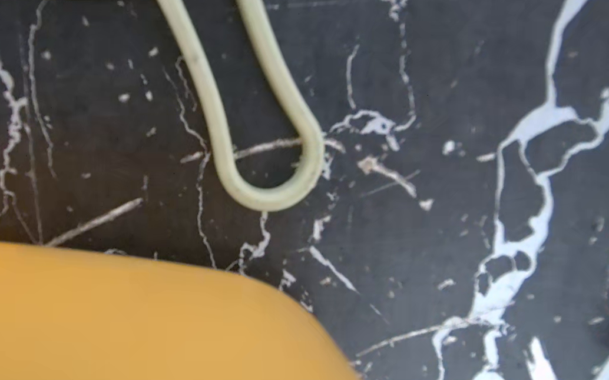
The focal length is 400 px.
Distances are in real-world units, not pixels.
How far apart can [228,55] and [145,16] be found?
0.020 m

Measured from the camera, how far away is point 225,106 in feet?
0.293

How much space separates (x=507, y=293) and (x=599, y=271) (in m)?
0.027

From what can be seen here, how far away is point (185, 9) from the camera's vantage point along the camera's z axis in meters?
0.082

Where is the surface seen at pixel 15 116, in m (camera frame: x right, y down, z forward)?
(-0.065, -0.015, 0.078)

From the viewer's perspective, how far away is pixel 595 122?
0.117m

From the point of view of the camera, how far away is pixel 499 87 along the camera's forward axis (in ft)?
0.351

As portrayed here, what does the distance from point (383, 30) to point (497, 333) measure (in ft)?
0.285

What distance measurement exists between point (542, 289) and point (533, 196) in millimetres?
27

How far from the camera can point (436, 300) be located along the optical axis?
11.9 centimetres

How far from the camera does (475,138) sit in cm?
10.9

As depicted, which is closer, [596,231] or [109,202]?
[109,202]

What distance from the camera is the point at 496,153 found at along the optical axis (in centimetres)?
11.2

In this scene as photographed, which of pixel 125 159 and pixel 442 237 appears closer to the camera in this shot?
pixel 125 159

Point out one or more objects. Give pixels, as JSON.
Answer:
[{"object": "box wall", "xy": [43, 363]}]

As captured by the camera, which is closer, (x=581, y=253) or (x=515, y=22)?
(x=515, y=22)

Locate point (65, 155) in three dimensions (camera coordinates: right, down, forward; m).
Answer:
(-0.056, -0.007, 0.083)

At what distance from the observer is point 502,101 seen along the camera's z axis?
10.8 cm
